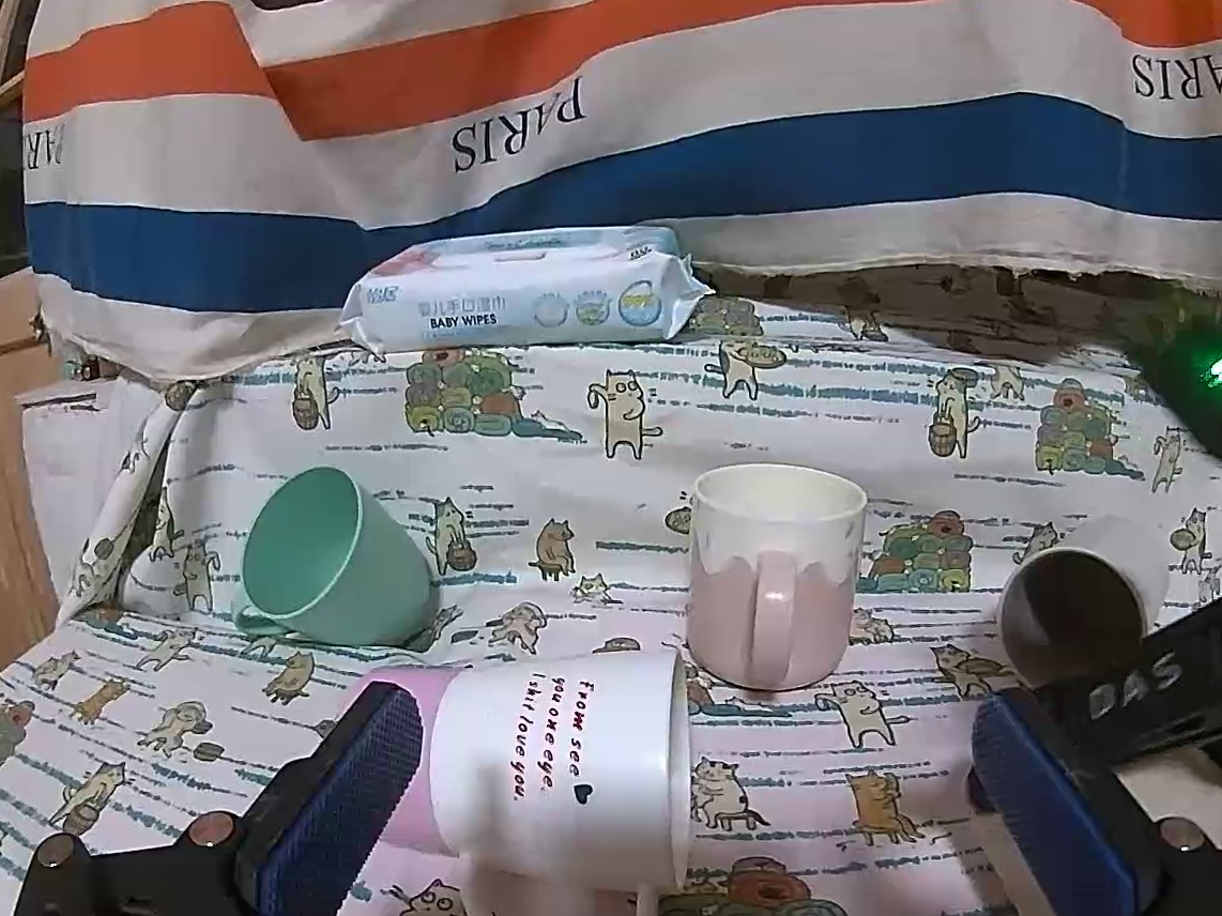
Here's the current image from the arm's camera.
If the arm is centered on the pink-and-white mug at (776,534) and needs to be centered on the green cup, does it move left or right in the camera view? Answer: left
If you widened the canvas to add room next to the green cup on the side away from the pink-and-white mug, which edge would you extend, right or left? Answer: left
